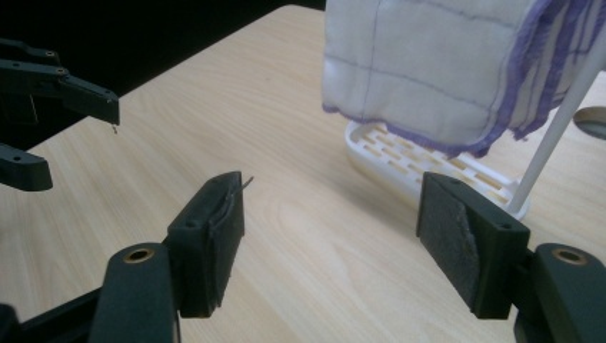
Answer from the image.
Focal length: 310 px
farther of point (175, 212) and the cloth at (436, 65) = point (175, 212)
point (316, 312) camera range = 227 mm
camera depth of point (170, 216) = 315 mm
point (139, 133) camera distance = 418 mm
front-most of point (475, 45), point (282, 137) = point (475, 45)
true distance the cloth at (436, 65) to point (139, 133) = 383 mm
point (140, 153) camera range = 390 mm
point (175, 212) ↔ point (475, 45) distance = 291 mm
